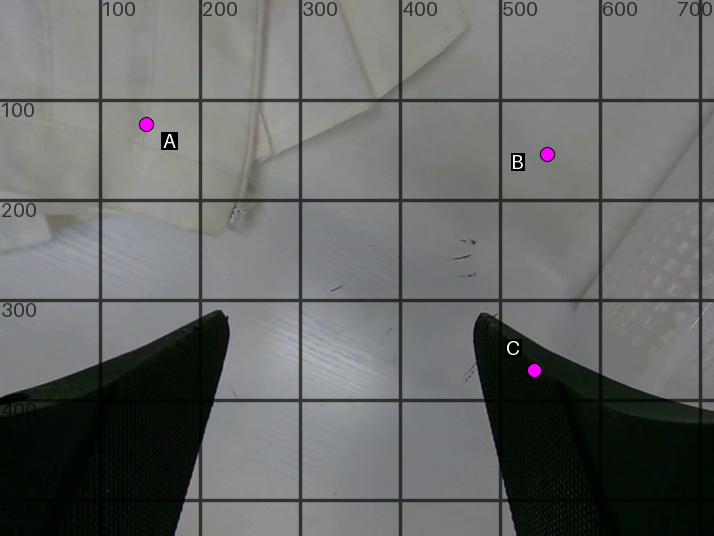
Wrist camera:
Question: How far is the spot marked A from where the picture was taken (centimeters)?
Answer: The camera depth at the spot marked A is 21.4 centimeters.

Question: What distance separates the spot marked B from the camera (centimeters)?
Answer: From where the picture was taken, the spot marked B is about 25.8 centimeters away.

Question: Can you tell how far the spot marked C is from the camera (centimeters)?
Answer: The spot marked C has a depth from the camera of 9.4 centimeters.

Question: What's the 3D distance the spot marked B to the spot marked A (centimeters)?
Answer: Going straight from the spot marked B to the spot marked A covers 22.0 centimeters.

